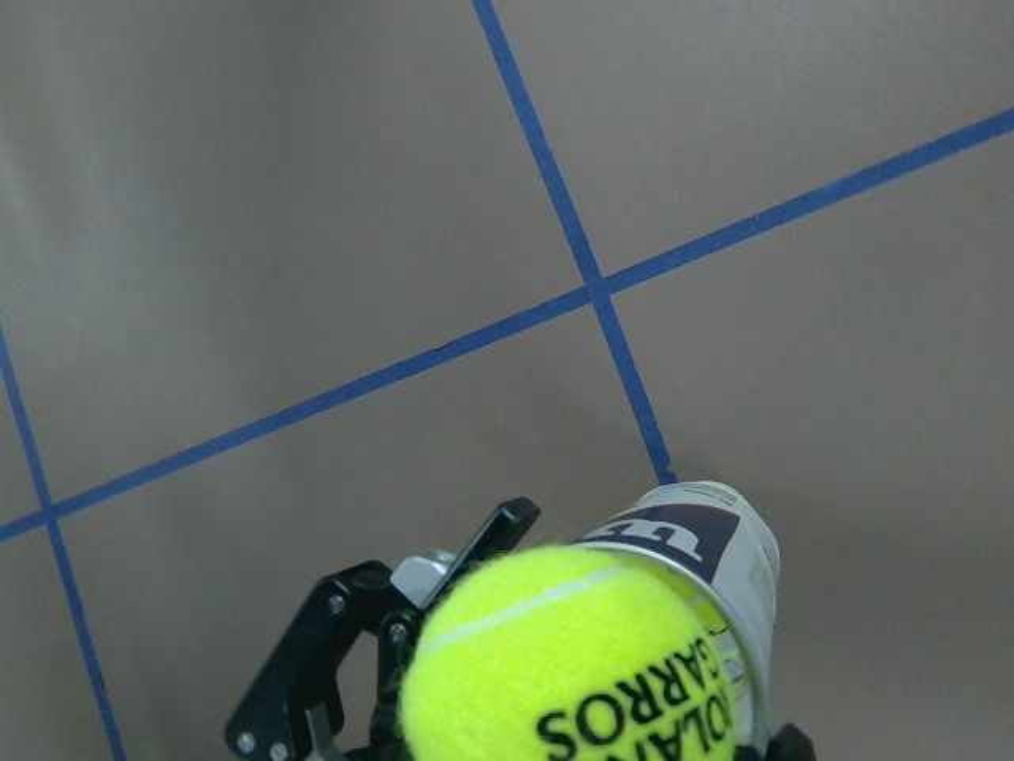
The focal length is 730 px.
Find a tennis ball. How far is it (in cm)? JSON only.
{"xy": [561, 653], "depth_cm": 11.9}
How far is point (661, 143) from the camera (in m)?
0.387
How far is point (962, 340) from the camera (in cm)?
34.8
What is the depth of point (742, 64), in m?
0.375
